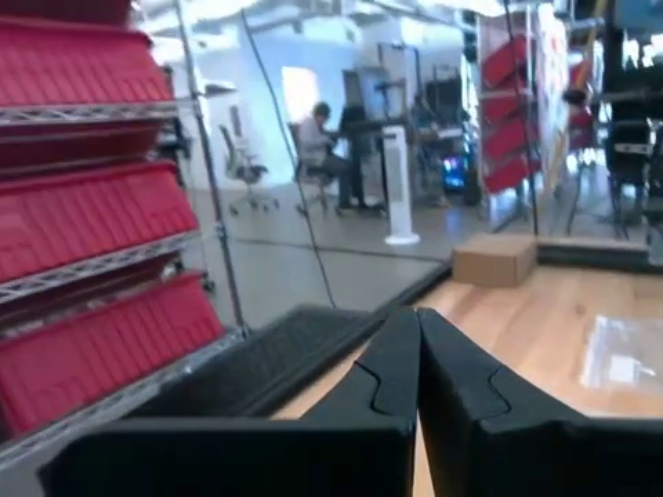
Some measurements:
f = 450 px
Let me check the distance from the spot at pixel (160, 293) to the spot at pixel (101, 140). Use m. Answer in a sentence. The spot at pixel (160, 293) and the spot at pixel (101, 140) sit about 0.44 meters from each other.
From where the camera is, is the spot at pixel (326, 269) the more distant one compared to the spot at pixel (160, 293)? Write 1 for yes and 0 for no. 1
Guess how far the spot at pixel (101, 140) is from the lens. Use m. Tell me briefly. The depth of the spot at pixel (101, 140) is 1.11 meters.
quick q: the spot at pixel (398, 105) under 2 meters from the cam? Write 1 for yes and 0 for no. 0
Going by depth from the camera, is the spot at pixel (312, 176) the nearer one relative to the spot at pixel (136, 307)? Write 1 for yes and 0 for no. 0
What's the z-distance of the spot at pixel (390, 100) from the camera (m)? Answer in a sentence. By my estimate, the spot at pixel (390, 100) is 4.50 meters from the camera.
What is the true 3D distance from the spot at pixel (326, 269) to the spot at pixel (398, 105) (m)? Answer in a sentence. The direct distance between the spot at pixel (326, 269) and the spot at pixel (398, 105) works out to 2.16 meters.
